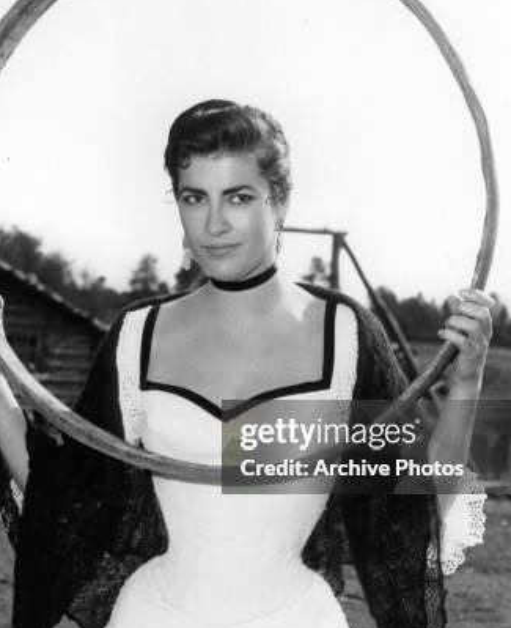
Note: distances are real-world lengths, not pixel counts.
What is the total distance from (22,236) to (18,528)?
3.22ft

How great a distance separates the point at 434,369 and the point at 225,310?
1.24 ft

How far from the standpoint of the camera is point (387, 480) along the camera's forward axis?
203 centimetres

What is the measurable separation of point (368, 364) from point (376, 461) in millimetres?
170

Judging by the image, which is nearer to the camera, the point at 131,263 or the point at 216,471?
the point at 216,471

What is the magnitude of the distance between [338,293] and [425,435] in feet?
0.96

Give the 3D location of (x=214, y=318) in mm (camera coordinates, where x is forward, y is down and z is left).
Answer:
(2072, 8, 70)

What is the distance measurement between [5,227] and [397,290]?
96 cm

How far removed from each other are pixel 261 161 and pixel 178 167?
14 cm

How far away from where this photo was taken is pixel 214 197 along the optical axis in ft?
6.45

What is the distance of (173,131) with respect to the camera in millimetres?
1993

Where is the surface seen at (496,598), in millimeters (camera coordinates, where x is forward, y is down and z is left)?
(4664, 1087, -919)

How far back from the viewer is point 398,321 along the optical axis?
2.93m

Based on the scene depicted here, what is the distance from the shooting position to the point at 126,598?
203cm

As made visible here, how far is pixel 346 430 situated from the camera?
6.76ft

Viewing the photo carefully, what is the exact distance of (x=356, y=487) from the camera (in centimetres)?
206

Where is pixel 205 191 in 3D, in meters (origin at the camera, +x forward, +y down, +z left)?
(1.97, -0.20, 0.08)

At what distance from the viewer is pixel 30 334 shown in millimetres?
6503

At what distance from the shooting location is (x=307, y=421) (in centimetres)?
210

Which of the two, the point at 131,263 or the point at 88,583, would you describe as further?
the point at 131,263
